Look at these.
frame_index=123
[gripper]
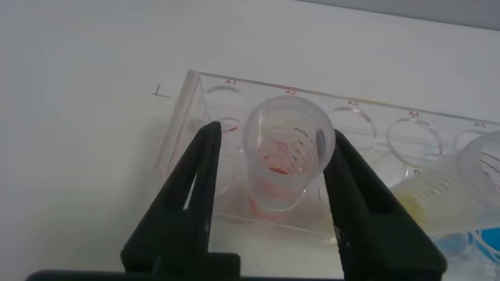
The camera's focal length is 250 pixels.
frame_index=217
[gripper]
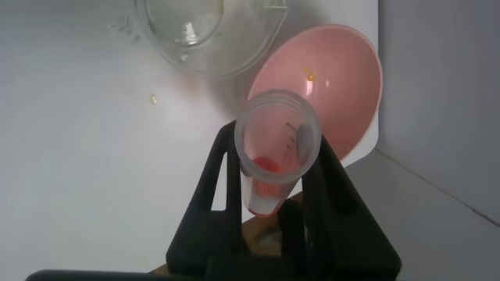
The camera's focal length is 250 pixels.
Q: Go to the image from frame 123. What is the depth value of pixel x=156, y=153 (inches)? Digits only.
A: 8.3
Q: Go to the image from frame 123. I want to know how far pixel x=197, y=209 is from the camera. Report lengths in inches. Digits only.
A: 3.1
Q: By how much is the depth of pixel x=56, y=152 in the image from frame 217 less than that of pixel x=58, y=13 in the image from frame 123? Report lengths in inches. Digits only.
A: 1.6
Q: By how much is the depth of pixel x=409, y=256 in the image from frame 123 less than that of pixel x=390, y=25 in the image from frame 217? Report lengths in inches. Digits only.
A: 9.0
